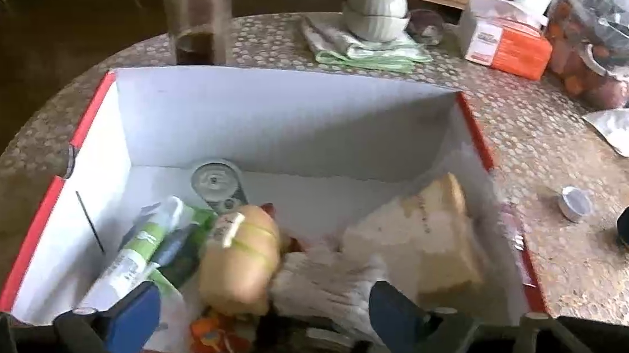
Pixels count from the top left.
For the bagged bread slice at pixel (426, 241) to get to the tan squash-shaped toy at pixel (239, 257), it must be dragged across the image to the left.
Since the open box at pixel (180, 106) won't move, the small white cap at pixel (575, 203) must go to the left in the image to meet it.
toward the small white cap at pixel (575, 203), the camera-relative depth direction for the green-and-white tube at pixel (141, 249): farther
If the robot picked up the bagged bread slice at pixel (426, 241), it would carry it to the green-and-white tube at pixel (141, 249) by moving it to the left in the frame.
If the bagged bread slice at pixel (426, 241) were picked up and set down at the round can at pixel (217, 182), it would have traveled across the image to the left.
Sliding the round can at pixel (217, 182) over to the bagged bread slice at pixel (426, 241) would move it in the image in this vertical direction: down.
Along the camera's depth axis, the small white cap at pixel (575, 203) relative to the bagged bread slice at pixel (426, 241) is farther.
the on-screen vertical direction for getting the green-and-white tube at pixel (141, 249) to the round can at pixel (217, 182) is up
